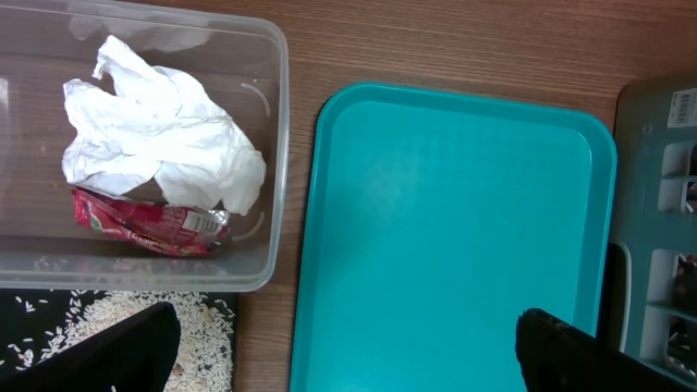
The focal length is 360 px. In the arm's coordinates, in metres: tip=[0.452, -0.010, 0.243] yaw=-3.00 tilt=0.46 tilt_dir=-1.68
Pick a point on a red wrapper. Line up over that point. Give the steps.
Red wrapper: at (175, 230)
Where the gripper would land: (317, 230)
Offset right in the picture ≈ -0.123 m
Offset up in the picture ≈ 0.002 m
Picture right, in the arm's axes = (cos(yaw), sin(yaw)) = (cos(-3.00), sin(-3.00)) = (-0.990, -0.141)
Picture up, in the arm's axes = (-sin(yaw), cos(yaw)) = (0.141, -0.990)
Move = offset right × picture right + offset up × picture up = -0.123 × (-0.990, -0.141) + 0.002 × (0.141, -0.990) = (0.122, 0.015) m
Goal = tip + move = (0.452, -0.010) + (0.122, 0.015) = (0.574, 0.005) m
Length of the move = √(0.122² + 0.015²) = 0.123 m
Lined up before the move (within 0.02 m)? 0.123 ≥ 0.02, so no
